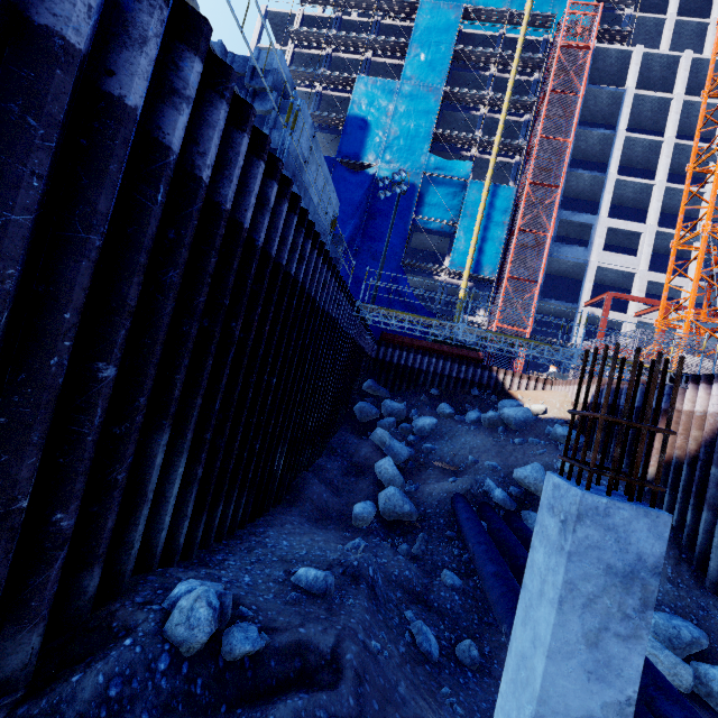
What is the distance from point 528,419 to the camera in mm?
18625

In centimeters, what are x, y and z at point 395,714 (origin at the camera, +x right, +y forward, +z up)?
(41, 407, -403)

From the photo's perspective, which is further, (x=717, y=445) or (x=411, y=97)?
(x=411, y=97)

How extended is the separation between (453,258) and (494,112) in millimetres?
19151

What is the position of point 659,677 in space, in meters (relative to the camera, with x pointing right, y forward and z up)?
(4.41, 5.28, -4.68)

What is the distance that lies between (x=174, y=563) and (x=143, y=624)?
158 cm

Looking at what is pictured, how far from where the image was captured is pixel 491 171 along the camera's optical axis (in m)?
30.2

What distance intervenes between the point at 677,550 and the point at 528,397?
39.8 ft

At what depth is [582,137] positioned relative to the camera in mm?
33031

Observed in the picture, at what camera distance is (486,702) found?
5949 millimetres

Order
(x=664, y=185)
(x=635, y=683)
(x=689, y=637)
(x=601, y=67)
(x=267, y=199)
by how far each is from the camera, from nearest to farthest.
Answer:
(x=635, y=683) < (x=267, y=199) < (x=689, y=637) < (x=664, y=185) < (x=601, y=67)

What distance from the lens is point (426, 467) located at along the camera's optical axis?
53.8 feet

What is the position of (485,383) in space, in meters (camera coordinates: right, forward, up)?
(8.29, 23.58, -1.58)

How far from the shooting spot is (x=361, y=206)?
31469 mm

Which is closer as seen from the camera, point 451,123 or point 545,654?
point 545,654

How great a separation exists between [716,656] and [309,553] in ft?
32.6

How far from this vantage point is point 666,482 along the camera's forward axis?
12.2m

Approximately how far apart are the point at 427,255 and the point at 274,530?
33.6 meters

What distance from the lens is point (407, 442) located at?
18.2m

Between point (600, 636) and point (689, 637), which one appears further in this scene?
point (689, 637)

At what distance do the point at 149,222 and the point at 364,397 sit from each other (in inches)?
773

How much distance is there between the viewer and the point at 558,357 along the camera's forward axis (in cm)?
1262

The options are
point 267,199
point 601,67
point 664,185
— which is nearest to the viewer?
point 267,199
